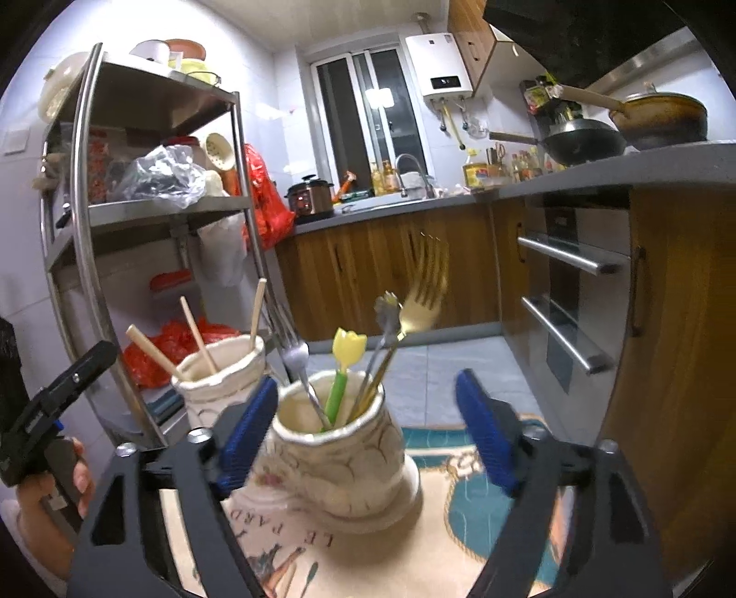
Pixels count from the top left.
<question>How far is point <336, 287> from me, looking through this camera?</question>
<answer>62.5 in.</answer>
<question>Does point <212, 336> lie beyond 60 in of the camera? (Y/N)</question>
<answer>N.</answer>
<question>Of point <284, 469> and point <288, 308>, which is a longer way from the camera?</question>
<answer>Point <288, 308>.</answer>
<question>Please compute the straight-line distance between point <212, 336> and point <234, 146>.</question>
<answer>22.8 in.</answer>
